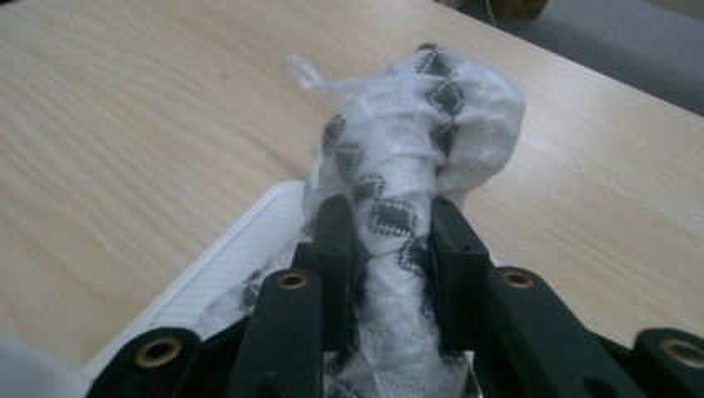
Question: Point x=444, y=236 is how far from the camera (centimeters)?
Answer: 7.9

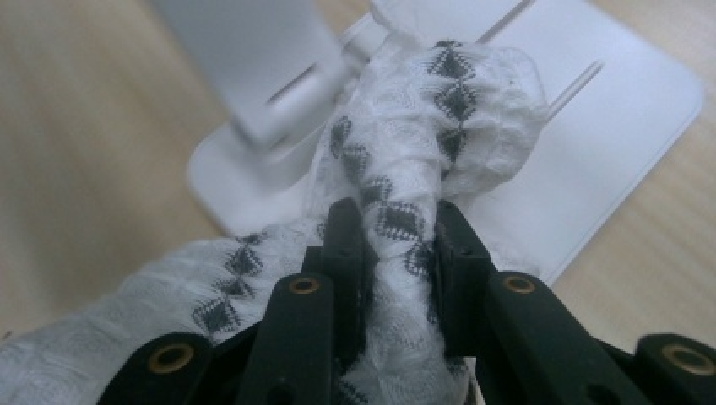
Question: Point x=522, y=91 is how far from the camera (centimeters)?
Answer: 9.0

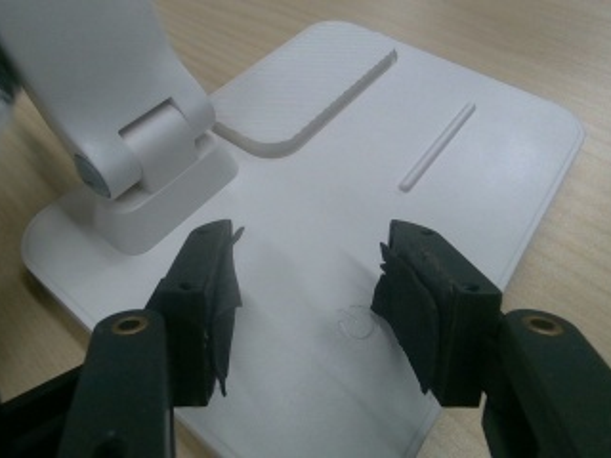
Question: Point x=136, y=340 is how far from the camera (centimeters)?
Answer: 6.0

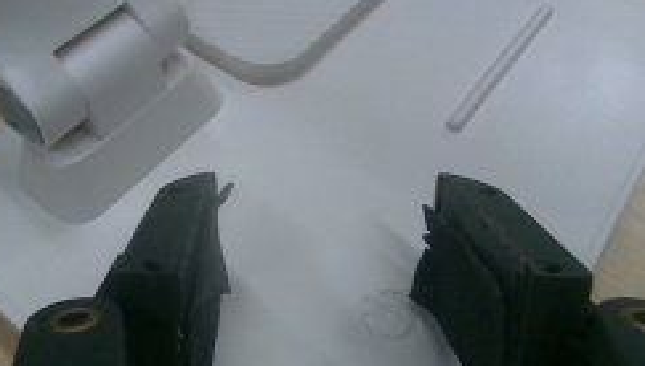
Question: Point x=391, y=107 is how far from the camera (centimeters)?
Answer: 14.0

